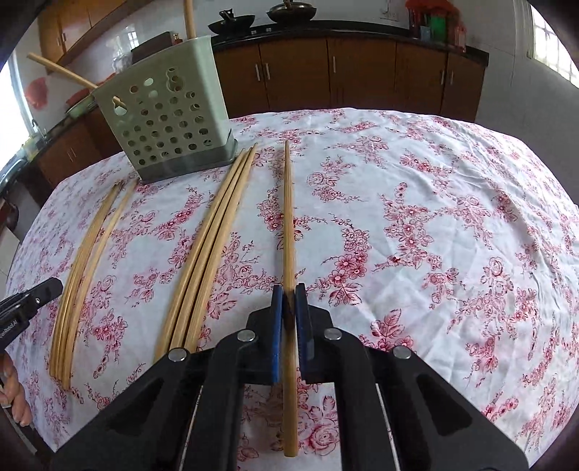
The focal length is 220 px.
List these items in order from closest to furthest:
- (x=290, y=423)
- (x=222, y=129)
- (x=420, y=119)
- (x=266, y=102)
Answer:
1. (x=290, y=423)
2. (x=222, y=129)
3. (x=420, y=119)
4. (x=266, y=102)

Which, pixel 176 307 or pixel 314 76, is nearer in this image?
pixel 176 307

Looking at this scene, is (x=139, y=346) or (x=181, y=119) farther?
(x=181, y=119)

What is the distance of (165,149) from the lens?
197mm

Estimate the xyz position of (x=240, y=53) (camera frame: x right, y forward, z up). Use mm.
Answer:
(-262, 882, 973)

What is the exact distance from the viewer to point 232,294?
5.10 inches

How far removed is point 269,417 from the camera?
8.3 cm

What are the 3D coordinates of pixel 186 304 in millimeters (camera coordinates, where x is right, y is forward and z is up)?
(-63, 123, -43)

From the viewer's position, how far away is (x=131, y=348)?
0.108 meters

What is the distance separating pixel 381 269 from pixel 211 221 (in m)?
0.127

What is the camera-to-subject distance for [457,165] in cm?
19.1

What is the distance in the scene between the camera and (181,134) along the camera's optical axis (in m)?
0.186

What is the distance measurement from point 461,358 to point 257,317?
0.117 m

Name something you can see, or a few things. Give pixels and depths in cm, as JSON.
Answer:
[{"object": "lone chopstick", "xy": [288, 217], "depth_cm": 16.0}, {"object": "green holder", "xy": [170, 127], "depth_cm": 17.7}]

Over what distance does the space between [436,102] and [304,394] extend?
5.315 feet

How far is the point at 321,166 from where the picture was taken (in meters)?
0.202

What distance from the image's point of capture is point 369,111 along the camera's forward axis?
0.286 meters

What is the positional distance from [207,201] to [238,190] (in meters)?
0.030
